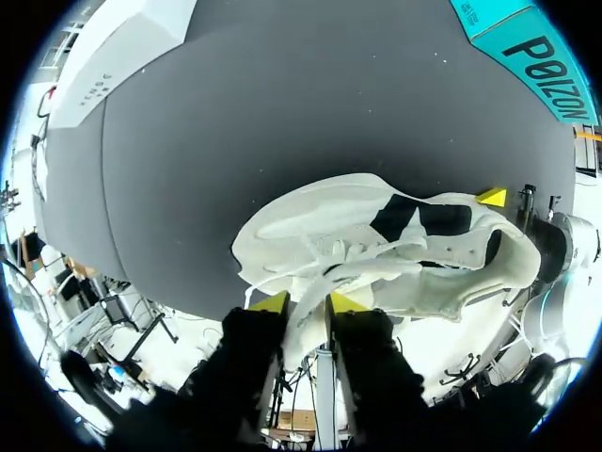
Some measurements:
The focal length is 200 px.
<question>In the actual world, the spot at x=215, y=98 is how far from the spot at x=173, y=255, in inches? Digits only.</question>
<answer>8.1</answer>
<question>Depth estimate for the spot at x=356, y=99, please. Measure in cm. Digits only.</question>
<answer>16.0</answer>
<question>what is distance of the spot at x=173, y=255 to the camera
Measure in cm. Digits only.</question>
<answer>22.5</answer>
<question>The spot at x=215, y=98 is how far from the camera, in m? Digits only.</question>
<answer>0.165</answer>
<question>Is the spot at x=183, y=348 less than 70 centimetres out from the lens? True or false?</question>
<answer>false</answer>
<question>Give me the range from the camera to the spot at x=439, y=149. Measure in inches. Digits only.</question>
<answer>6.5</answer>
